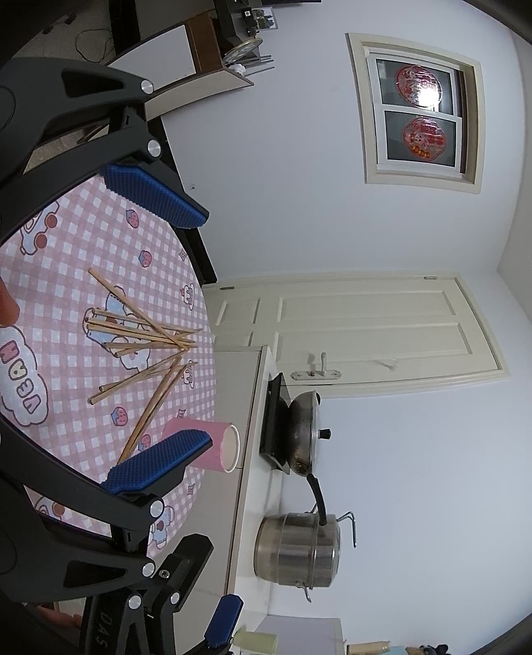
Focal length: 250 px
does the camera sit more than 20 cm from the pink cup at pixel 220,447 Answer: yes
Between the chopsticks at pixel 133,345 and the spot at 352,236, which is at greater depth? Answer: spot at 352,236
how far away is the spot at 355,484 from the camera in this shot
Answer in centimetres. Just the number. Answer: 88.6
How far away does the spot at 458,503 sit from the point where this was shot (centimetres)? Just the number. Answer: 69.2
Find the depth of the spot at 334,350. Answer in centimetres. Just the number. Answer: 136.5
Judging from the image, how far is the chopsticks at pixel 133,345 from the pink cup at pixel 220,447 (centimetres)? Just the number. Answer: 18.9
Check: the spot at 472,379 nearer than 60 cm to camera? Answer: no
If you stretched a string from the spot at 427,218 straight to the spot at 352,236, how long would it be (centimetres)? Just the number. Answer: 56.4
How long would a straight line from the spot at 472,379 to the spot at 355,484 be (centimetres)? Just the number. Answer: 83.6
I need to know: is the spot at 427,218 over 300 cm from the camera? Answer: no
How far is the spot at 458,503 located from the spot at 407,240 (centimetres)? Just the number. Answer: 162.6
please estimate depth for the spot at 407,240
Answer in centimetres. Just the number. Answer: 153.6
